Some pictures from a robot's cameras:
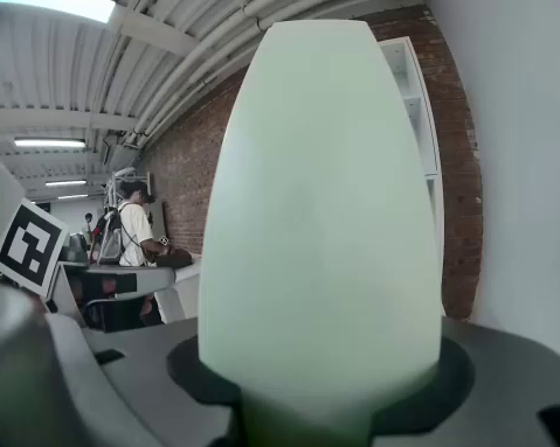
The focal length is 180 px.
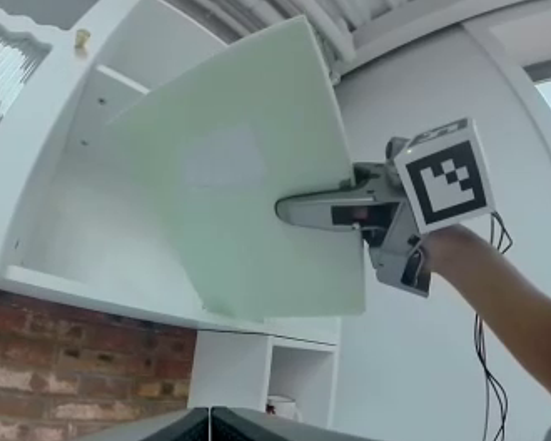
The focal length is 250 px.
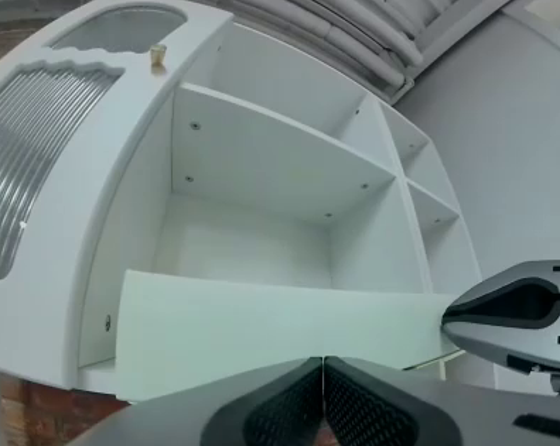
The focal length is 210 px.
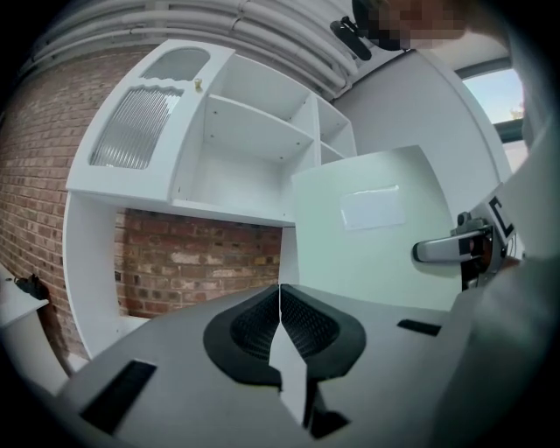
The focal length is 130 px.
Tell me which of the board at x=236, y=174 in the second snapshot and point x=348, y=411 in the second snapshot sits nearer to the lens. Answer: It looks like the board at x=236, y=174 in the second snapshot is nearer.
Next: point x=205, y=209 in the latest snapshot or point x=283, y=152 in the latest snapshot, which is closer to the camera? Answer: Point x=205, y=209 in the latest snapshot is in front.
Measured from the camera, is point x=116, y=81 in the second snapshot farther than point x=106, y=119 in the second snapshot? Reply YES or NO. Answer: NO
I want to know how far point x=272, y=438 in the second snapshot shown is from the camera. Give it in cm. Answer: I'd estimate 6.2 centimeters.
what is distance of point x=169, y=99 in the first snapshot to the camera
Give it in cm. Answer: 173.0 centimeters.
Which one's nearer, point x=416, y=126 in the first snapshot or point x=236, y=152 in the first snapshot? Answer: Point x=236, y=152 in the first snapshot is closest.
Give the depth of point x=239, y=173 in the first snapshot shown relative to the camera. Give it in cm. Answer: 6.3 centimeters from the camera.
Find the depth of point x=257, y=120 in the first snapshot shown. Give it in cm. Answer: About 6.5 centimeters from the camera.
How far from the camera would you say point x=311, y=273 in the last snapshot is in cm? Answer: Point x=311, y=273 in the last snapshot sits about 18.3 centimeters away.
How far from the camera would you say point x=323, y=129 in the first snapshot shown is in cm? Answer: Roughly 5.8 centimeters.
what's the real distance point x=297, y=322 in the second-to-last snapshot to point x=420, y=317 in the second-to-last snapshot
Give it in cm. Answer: Around 9.9 centimeters.
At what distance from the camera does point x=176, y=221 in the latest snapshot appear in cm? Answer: It's roughly 46.9 centimeters from the lens.
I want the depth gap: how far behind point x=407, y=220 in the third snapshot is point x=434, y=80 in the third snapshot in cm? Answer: Roughly 68.6 centimeters farther from the camera.
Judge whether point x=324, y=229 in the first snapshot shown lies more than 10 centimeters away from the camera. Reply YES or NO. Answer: NO
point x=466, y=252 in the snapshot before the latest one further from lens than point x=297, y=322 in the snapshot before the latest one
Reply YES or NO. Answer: YES
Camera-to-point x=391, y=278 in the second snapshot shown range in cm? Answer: 26.2 centimeters or so.
